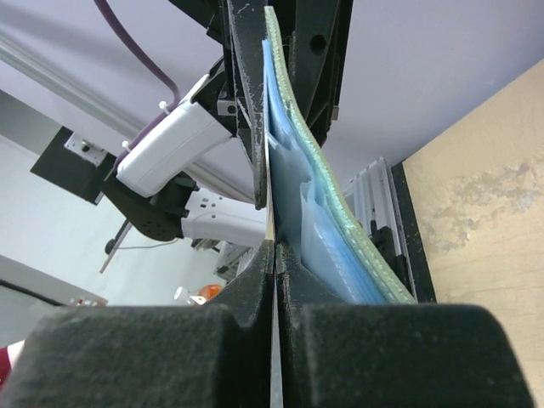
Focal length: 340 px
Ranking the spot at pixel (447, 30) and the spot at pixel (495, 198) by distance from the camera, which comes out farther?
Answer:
The spot at pixel (447, 30)
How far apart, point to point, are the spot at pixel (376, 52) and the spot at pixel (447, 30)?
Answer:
11.2 cm
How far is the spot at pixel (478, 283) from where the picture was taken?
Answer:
41.6 cm
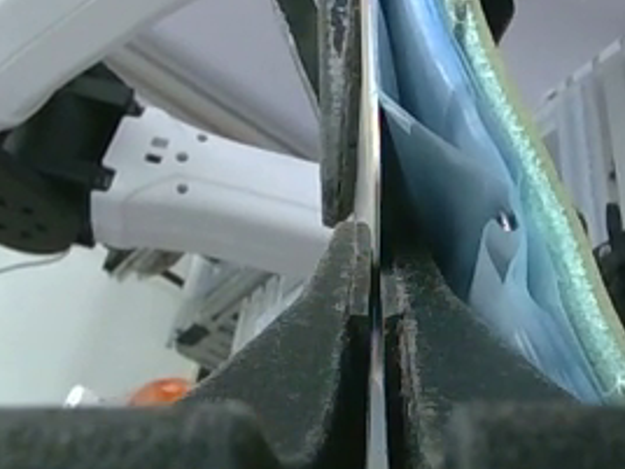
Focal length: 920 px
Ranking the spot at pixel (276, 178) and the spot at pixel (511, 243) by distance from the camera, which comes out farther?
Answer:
The spot at pixel (276, 178)
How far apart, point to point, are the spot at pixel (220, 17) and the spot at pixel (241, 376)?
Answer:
69.8 cm
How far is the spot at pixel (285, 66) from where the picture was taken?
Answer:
78.2 cm
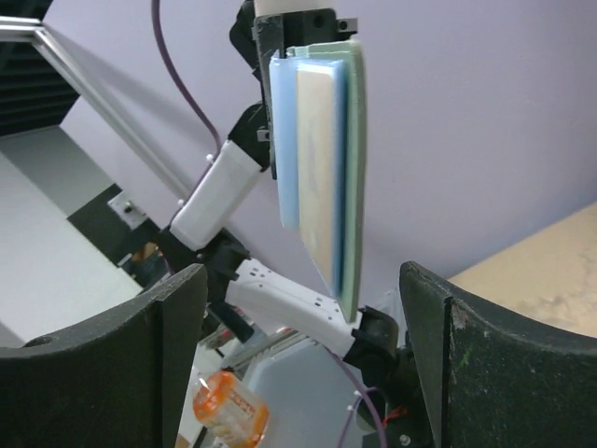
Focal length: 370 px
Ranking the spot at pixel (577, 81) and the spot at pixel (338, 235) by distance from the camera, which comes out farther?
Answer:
The spot at pixel (577, 81)
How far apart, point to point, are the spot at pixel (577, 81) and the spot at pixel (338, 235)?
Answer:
66.1 cm
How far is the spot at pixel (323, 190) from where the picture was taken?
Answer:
14.1 cm
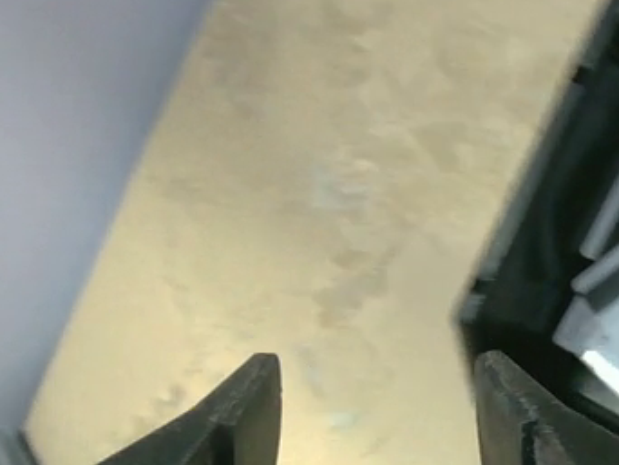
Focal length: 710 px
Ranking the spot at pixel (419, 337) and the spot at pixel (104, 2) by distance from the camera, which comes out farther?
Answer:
The spot at pixel (104, 2)
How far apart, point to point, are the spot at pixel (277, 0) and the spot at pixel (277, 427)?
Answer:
46.0 cm
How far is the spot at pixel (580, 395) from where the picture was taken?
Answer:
30.1 cm
